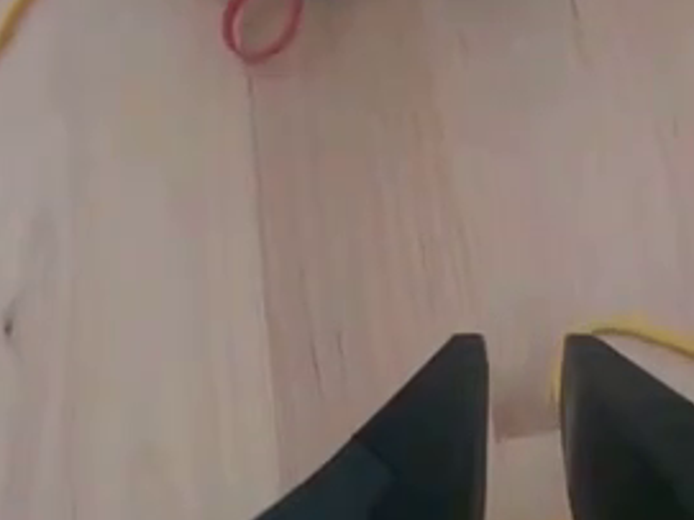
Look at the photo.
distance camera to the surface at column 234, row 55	21.4 cm
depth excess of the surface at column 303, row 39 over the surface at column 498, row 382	4.0 cm
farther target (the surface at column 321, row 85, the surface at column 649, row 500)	The surface at column 321, row 85
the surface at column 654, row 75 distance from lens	18.2 cm
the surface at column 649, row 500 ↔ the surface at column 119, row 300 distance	15.0 cm
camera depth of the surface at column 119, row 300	20.1 cm
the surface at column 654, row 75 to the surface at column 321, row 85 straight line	7.9 cm
